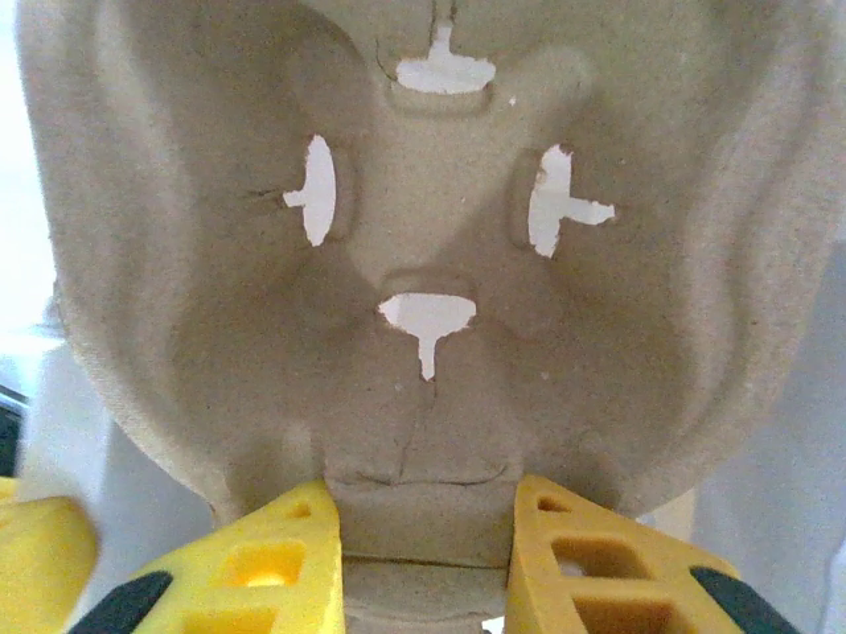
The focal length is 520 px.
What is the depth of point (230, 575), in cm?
6.6
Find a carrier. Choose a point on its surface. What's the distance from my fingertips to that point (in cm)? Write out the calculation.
Where the fingertips would meet: at (425, 514), depth ~ 9.3 cm
Carrier: at (423, 211), depth ~ 11.9 cm
Ahead = object depth - fingertip depth = 11.9 - 9.3 = 2.6 cm
Right of the fingertips ~ 0.0 cm
Down from the fingertips ~ -5.9 cm
Total distance = sqrt(ahead**2 + right**2 + down**2) = sqrt(2.6**2 + 0.0**2 + (-5.9)**2) = 6.4 cm
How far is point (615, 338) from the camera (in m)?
0.098
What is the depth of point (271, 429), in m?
0.091
